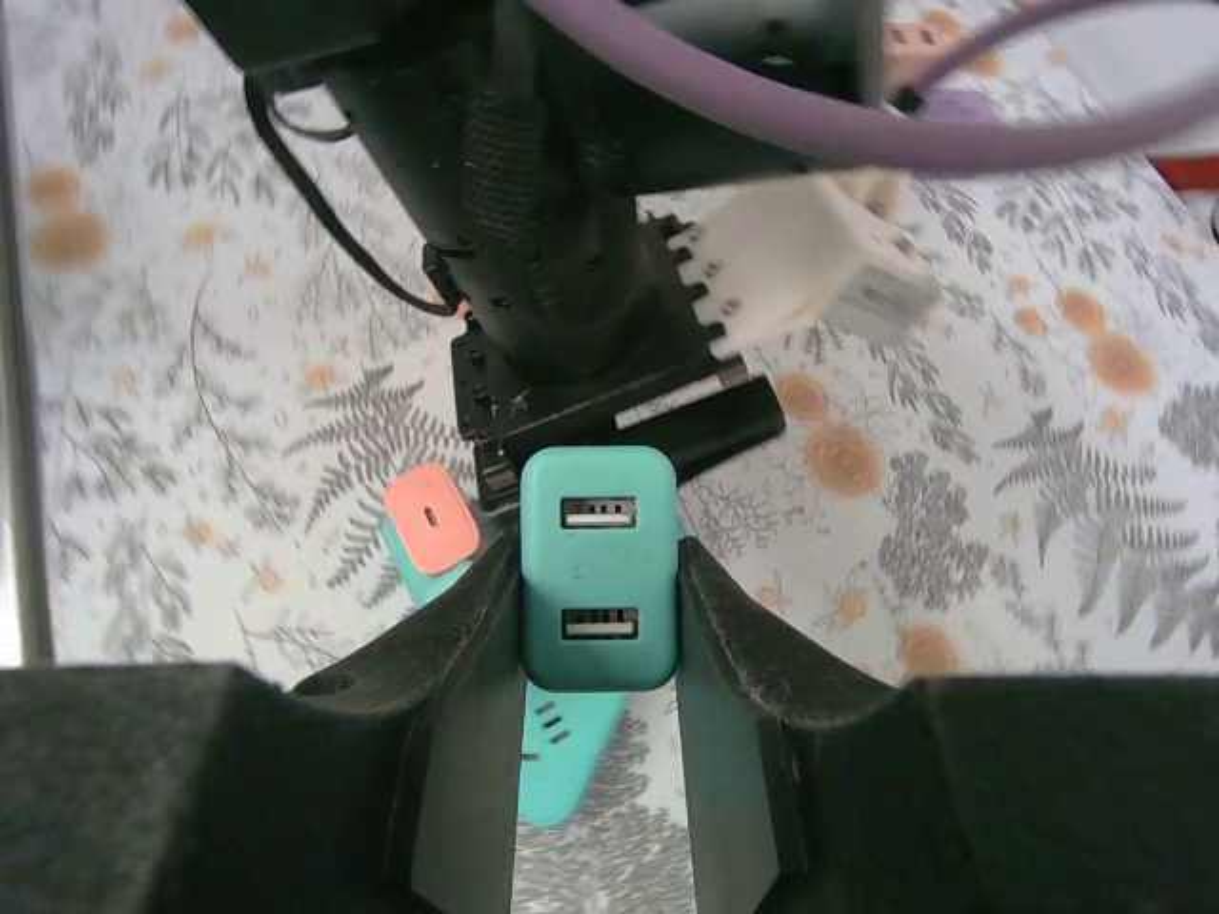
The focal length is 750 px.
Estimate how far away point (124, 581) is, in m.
0.336
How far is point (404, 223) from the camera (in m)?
0.435
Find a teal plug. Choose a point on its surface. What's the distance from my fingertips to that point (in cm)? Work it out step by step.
Where the fingertips would meet: at (604, 550), depth ≈ 14.9 cm
Teal plug: at (599, 511), depth ≈ 12.1 cm
Ahead = object depth − fingertip depth = 12.1 − 14.9 = -2.8 cm
Right of the fingertips ≈ -0.1 cm
Down from the fingertips ≈ -1.0 cm
Total distance = √(ahead² + right² + down²) = √((-2.8)² + (-0.1)² + (-1.0)²) = 3.0 cm
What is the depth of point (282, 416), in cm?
37.8
